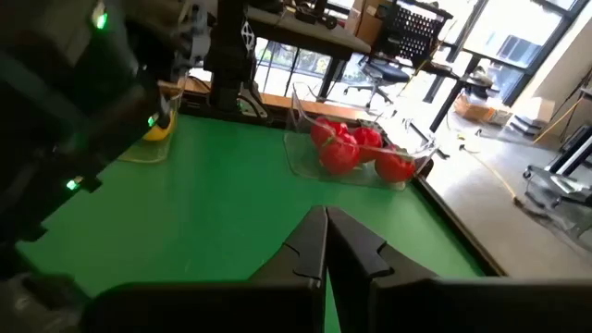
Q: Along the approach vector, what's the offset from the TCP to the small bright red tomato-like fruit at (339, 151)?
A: 37.5 cm.
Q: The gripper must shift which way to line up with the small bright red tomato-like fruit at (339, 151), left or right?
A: Right.
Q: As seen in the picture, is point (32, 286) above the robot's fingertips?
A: No.
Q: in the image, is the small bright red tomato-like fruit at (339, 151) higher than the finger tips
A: Yes.
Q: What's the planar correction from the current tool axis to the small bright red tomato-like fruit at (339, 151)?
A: Right: 4.9 cm, then down: 9.5 cm.
